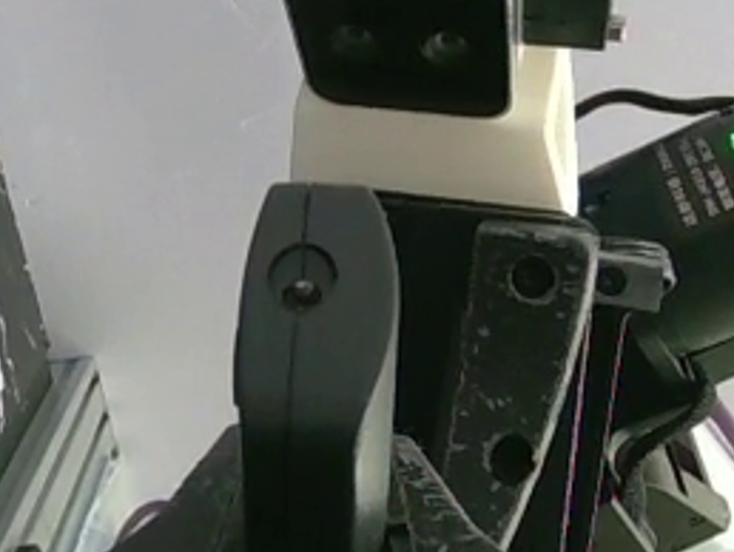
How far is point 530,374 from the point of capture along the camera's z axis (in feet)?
0.65

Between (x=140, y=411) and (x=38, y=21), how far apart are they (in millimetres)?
277

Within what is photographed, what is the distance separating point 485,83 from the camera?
8.26 inches

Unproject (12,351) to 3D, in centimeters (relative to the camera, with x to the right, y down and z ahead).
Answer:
(-20.0, 4.3, 61.8)

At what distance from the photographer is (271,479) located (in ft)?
0.29

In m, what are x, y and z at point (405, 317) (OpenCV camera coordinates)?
(0.007, 0.008, 0.214)

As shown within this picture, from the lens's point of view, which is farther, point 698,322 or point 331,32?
point 698,322

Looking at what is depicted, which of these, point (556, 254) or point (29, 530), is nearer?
point (556, 254)

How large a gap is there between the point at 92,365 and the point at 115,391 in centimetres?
2.7

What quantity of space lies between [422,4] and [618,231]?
11.0cm

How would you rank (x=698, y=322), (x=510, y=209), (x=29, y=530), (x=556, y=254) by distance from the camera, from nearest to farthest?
(x=556, y=254)
(x=510, y=209)
(x=698, y=322)
(x=29, y=530)

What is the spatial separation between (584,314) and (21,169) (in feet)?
1.86

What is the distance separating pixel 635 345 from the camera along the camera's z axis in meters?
0.30

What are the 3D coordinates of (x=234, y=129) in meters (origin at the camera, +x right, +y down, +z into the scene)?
(-0.085, -0.094, 0.713)

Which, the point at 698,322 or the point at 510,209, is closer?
the point at 510,209

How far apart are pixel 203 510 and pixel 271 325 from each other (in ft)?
0.10

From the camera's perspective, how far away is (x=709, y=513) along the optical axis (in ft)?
1.16

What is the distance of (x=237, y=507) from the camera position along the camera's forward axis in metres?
0.11

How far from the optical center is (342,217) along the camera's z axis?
0.317 feet

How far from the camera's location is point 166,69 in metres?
0.70

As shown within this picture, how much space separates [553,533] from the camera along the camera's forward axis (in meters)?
0.22

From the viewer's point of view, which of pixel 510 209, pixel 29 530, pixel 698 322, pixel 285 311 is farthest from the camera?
pixel 29 530
